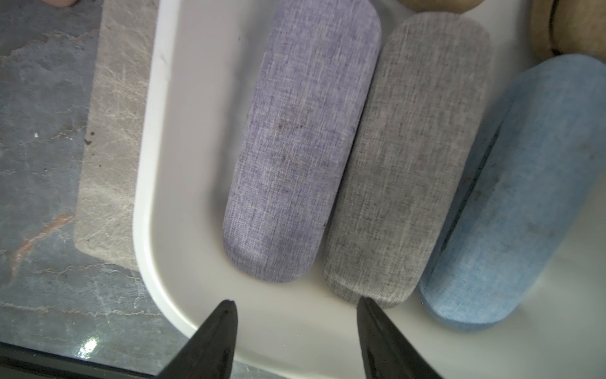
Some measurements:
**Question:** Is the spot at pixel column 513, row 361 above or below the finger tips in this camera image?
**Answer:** below

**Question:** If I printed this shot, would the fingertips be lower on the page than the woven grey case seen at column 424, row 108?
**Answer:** yes

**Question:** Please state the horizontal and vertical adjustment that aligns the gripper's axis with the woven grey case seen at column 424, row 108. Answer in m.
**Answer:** right 0.062 m, then up 0.074 m

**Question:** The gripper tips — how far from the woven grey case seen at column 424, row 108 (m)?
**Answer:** 0.109 m

